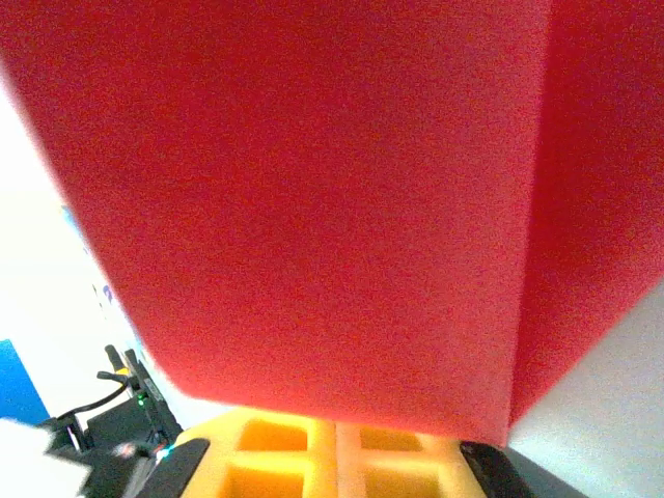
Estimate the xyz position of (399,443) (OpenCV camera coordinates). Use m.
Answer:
(0.012, 0.033, 0.068)

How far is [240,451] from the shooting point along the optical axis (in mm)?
62

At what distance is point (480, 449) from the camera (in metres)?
0.061

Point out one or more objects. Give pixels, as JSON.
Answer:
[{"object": "paper", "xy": [311, 208]}]

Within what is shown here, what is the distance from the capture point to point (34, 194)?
563 millimetres

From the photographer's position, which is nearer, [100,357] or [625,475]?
[625,475]

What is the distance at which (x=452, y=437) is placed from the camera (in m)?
0.063

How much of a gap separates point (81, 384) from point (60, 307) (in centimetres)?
14.8

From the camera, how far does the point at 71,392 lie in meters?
0.674

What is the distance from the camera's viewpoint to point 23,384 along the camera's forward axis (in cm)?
61.8

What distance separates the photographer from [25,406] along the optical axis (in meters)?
0.627

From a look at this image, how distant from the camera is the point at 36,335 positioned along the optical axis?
24.22 inches

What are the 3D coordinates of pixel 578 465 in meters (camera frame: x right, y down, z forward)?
(0.033, 0.028, 0.053)

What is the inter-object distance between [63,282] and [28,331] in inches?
3.37

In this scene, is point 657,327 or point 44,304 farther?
point 44,304

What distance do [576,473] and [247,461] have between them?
45 millimetres

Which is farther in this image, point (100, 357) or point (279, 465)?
point (100, 357)

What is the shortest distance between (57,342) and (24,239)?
0.579 ft
